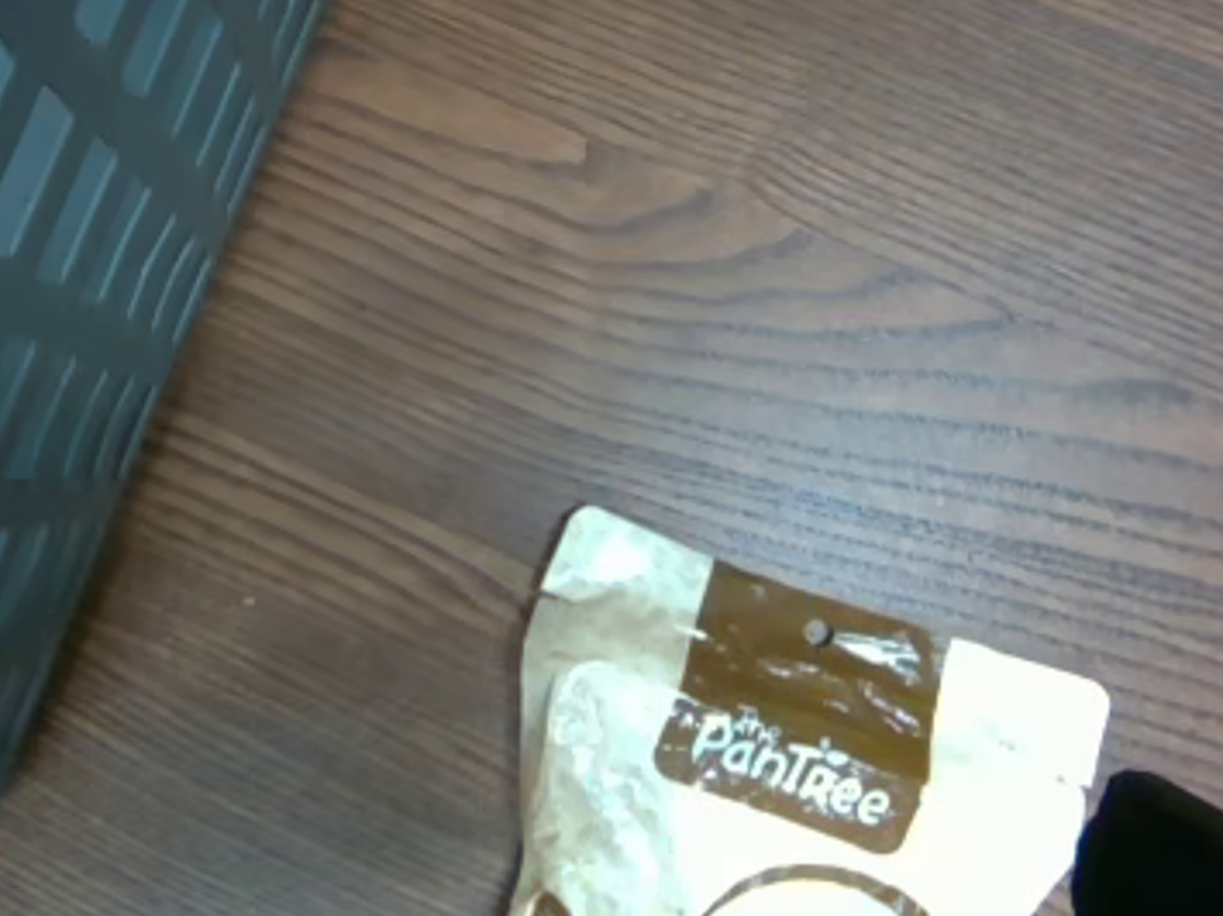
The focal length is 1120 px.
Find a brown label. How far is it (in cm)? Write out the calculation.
Position in the image: (800, 724)
Edges: (687, 671), (930, 750)
Span in the image = √((930 − 687)² + (750 − 671)²) = 256 px
Actual span ≈ 6.9 cm
Distance = focal length × actual span / span in the image = 1120 × 6.9 / 256 = 30.2 cm
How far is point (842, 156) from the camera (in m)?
0.330
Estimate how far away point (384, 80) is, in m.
0.337
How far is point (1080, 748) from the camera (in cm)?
30.7
